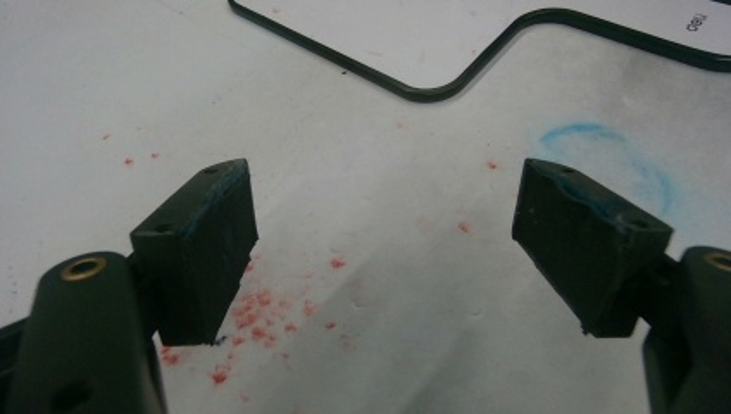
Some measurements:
Which one's nearer, the point at (693, 26) or the point at (723, 207)?
Answer:
The point at (723, 207).
For the log: distance between the point at (161, 75) and the point at (462, 323)?
Answer:
19.2cm.
distance camera the point at (161, 75)
Answer:
19.7cm.
Along the viewing direction, how far away is the point at (319, 118)?
Answer:
16.6cm.
So how far away from us is the point at (462, 323) in this picture?
Answer:
11.5cm.
From where this photo was taken, how far away is the point at (452, 385)?
Answer:
10.7cm.
Tell me how far into the scene the point at (537, 370) sits, measured from the camera.
Answer:
10.6cm.
Estimate, in the real 3D scene, the distance from the point at (319, 118) to the point at (693, 26).
Answer:
16.5cm.
